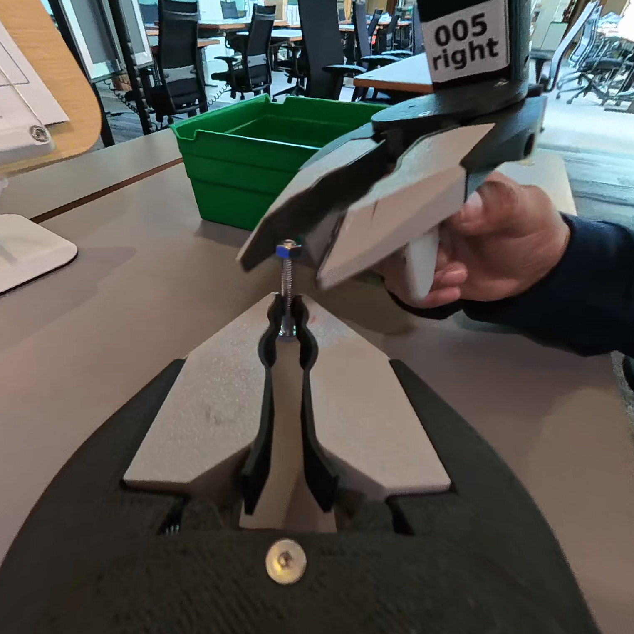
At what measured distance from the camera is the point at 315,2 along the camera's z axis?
6.449 feet

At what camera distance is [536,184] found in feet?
1.835

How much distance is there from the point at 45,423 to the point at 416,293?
0.229 meters

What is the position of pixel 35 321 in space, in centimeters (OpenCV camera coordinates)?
(-23.3, 0.4, 25.6)

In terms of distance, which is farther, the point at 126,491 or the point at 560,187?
the point at 560,187

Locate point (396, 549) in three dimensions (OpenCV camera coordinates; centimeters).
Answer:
(1.2, 3.6, 5.1)

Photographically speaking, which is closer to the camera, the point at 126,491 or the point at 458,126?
the point at 126,491

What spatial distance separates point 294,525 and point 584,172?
3833 mm

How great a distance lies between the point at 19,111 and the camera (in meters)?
0.240

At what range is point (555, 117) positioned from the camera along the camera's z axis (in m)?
4.482

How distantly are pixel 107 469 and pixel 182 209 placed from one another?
0.426 metres

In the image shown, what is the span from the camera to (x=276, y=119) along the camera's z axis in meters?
0.489

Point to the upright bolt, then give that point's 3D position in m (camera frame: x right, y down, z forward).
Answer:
[286,281], at (-0.013, -0.014, 0.134)

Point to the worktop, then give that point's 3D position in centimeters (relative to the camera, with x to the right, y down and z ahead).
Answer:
[106,318], at (-17.8, 0.1, 26.6)

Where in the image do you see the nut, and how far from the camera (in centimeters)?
(286, 251), 12.8 centimeters

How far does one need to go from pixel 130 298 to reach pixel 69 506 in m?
0.266

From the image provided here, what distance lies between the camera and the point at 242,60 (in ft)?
10.668

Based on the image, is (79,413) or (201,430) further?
(79,413)

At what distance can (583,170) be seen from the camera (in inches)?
120.37

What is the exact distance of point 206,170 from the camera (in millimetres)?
353
